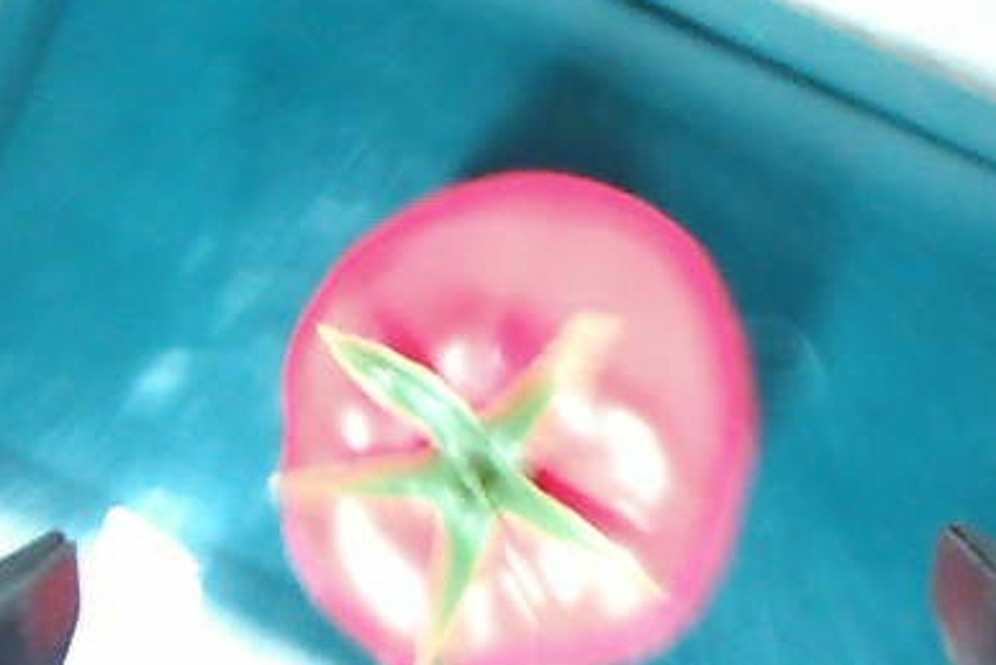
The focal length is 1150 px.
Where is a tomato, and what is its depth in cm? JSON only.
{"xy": [522, 401], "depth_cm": 16.9}
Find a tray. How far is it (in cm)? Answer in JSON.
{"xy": [283, 16], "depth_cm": 23.4}
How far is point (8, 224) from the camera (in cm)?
24.0
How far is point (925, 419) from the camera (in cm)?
23.4
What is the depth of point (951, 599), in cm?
11.8
